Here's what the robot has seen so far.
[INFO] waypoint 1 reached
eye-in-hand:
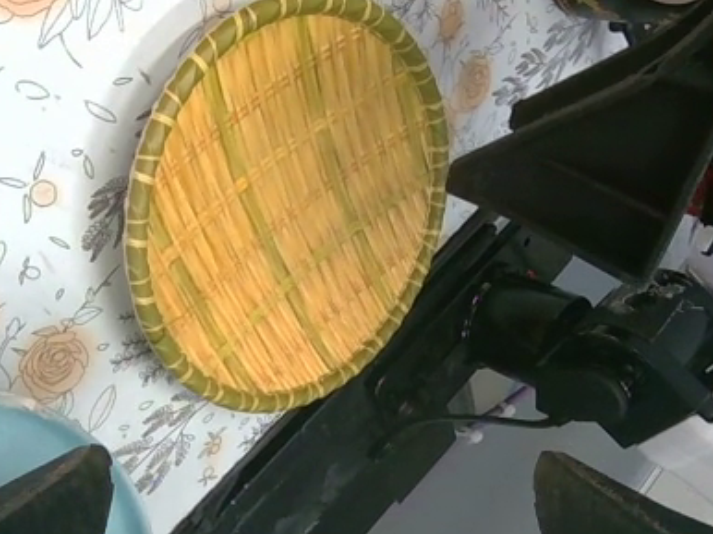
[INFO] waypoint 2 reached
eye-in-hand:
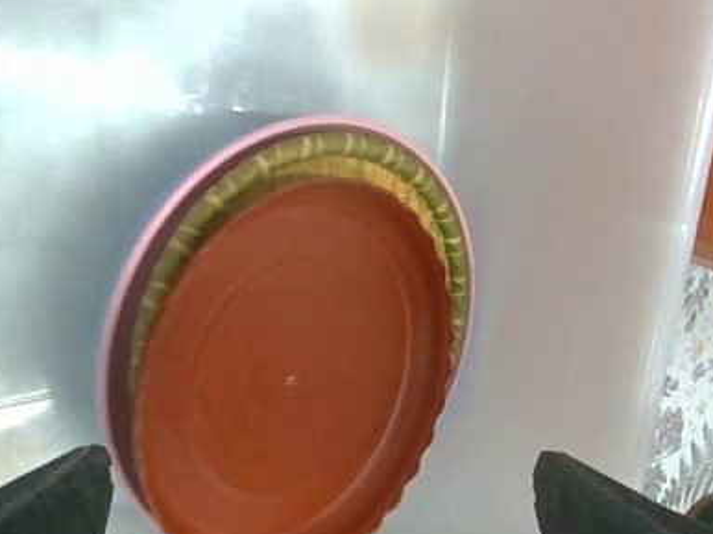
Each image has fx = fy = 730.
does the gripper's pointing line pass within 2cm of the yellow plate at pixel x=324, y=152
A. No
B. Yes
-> A
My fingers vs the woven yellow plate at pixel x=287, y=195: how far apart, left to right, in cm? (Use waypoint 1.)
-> 1.7cm left
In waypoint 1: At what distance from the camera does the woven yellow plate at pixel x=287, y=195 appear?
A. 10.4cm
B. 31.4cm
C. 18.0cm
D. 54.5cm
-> B
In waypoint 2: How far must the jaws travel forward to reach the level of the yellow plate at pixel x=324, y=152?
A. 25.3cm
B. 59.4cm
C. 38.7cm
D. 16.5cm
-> D
